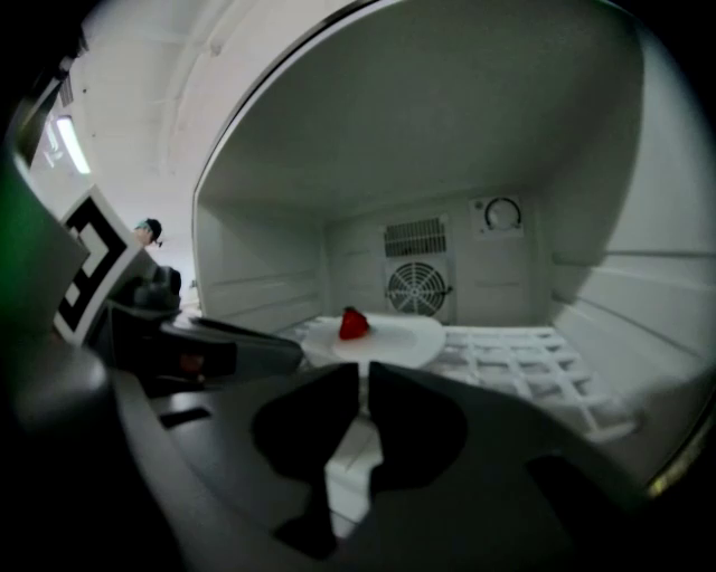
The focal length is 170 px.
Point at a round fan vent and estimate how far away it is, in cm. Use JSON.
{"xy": [416, 286], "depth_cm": 21.9}
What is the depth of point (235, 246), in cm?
17.7
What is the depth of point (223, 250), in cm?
16.4
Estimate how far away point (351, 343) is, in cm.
17.4
